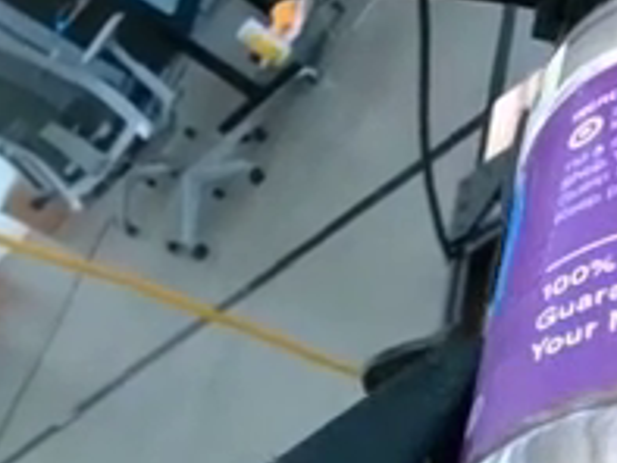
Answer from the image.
### Figure out whether the point at 568,123 or the point at 14,92 is nearer the camera.
the point at 568,123

### What distance separates the point at 10,298 from the camera?
about 630 cm

### depth check: the point at 264,423 vs the point at 98,104, which is farther
the point at 98,104

### what is distance of the point at 386,245 to the camera
about 300 cm

### Is the point at 217,204 in excess of 900 cm from the lens? Write 1 for yes and 0 for no.
0

### Not the pixel distance, the real one: how far is the point at 98,104 from the point at 14,92?
about 30 cm

